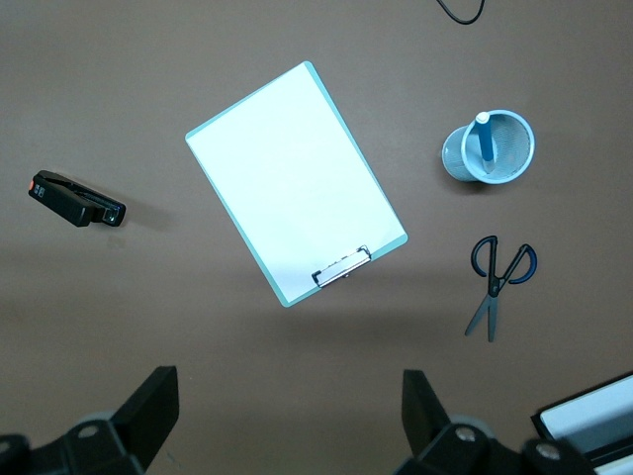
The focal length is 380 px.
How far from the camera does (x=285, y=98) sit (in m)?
0.570

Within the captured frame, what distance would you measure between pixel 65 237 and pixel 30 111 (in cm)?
20.3

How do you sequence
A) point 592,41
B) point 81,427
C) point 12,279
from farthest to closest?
point 12,279 > point 592,41 > point 81,427

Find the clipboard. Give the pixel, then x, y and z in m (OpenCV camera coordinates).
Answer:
(297,183), at (-0.033, -0.085, 0.582)

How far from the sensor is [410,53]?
1.824ft

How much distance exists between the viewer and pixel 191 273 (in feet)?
1.995

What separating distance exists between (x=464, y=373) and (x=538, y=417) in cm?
13.0

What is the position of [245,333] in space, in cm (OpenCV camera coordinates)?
(-11.7, 15.2, 61.4)

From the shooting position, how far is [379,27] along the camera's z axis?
555 mm

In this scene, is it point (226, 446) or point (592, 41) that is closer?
point (592, 41)

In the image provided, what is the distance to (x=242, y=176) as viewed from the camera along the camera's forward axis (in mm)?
586

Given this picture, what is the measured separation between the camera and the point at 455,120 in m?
0.562

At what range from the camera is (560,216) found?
56.7cm

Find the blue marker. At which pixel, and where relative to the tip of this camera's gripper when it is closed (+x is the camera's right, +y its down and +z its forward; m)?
(483, 138), offset (0.220, -0.188, 0.320)

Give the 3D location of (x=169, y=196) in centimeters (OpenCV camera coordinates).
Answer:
(-23.3, -6.7, 59.7)

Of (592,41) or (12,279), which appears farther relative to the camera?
(12,279)

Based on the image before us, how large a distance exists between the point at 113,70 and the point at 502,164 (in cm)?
59.4

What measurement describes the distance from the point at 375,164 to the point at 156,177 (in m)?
0.339

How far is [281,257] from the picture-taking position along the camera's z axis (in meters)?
0.595
